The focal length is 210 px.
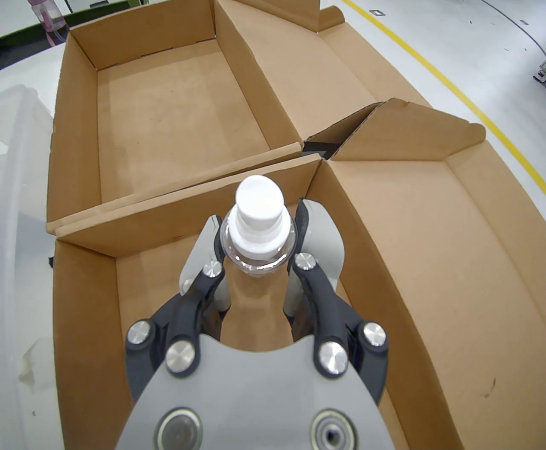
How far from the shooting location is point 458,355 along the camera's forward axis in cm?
11.9

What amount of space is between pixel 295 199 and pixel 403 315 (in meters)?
0.13

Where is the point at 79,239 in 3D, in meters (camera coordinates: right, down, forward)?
(-0.145, 0.018, 0.151)

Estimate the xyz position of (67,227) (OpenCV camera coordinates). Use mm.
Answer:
(-146, 8, 142)

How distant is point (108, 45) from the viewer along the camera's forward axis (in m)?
0.28

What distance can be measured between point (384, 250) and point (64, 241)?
23.5cm

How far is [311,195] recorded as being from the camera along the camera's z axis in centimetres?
20.1

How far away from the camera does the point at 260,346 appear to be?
172mm

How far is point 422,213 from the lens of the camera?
17.4cm

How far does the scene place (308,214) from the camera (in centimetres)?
10.8

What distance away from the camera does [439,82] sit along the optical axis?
49.19 inches

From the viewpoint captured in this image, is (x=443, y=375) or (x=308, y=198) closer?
(x=443, y=375)

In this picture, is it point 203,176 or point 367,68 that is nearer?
point 203,176

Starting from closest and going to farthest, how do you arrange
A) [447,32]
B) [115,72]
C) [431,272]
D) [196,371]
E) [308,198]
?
[196,371]
[431,272]
[308,198]
[115,72]
[447,32]

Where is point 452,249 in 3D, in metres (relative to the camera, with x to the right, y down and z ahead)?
(0.161, 0.029, 0.166)

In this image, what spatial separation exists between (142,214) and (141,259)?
0.07 m

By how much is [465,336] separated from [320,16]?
50.9cm

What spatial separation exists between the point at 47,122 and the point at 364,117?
0.920 feet

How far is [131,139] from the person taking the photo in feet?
0.83

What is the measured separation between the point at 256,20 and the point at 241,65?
8.5cm

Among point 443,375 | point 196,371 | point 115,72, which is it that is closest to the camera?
point 196,371

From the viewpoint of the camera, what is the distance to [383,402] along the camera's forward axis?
0.512 ft
